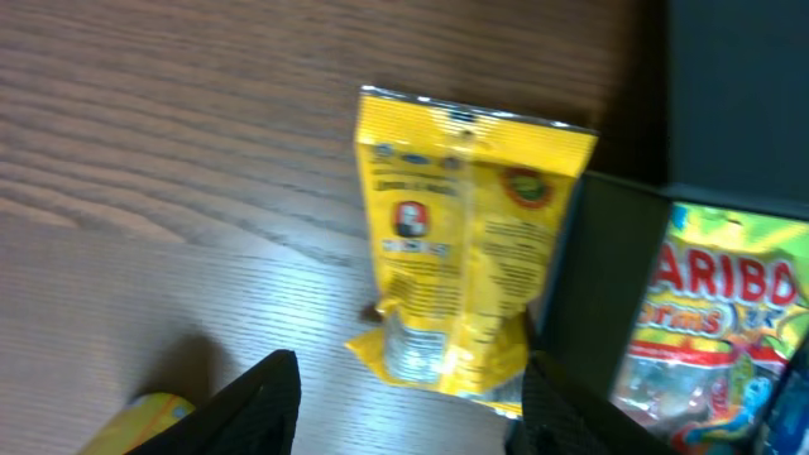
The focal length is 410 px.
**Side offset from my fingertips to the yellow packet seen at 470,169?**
Right 3.0 centimeters

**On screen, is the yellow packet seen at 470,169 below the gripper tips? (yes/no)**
No

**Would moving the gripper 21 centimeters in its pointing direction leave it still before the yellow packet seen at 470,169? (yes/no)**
No

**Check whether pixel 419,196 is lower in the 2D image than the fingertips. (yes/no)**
No

